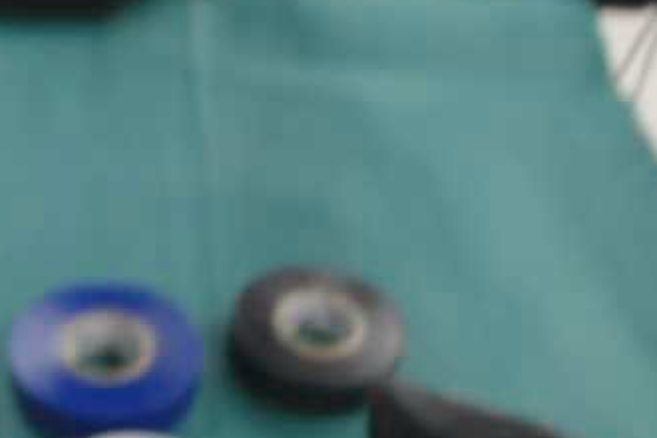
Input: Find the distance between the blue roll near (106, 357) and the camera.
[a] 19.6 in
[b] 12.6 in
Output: a
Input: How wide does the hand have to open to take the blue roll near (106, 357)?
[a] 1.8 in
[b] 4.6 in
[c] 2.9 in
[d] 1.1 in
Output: c
